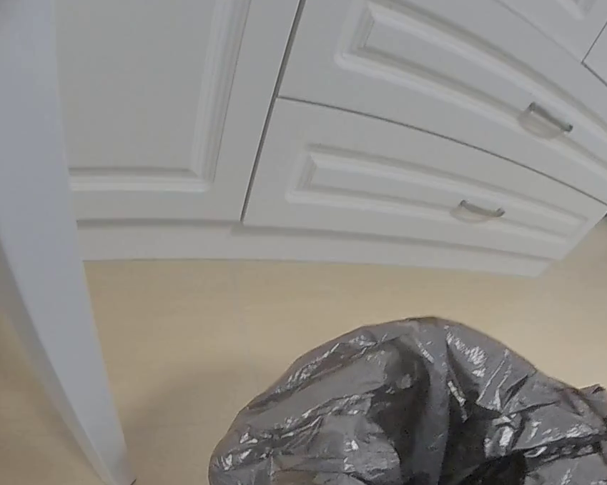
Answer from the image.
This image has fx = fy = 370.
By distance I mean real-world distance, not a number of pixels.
Prompt: Please give distance of the spot at (487, 229) from the spot at (246, 458). Use a full sentence.
Response: The spot at (246, 458) lies at a distance from the spot at (487, 229) of about 66.1 cm.

Prompt: Camera-to-spot at (153, 116) range? Use a full sentence.
Response: The distance from the camera to the spot at (153, 116) comes out to 38.0 cm.

Prompt: Need the farther of the spot at (246, 458) and the spot at (272, 10) from the camera. Use a full sentence.
Response: Comparing how far the spot at (246, 458) and the spot at (272, 10) are from the camera, the farther is the spot at (272, 10).

Prompt: Does the spot at (442, 226) lie beyond 160 cm of the camera? Yes or no?
Response: no

